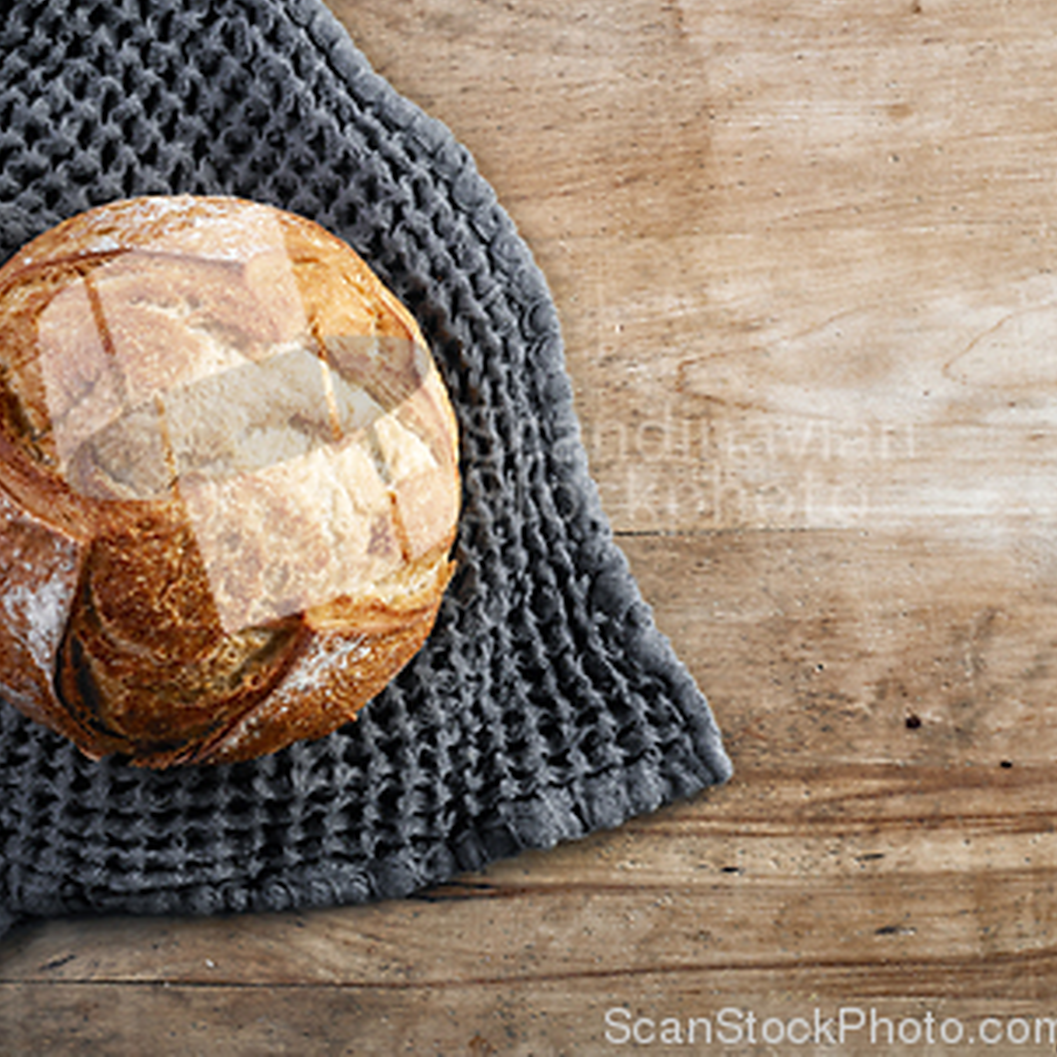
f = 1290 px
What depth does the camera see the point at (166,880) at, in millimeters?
560 mm
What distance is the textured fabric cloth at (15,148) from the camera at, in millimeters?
560 mm
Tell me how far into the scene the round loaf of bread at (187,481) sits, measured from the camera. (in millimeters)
442 mm
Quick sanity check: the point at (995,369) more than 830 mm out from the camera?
No
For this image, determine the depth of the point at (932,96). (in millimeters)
587 mm
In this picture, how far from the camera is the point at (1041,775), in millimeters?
589 mm
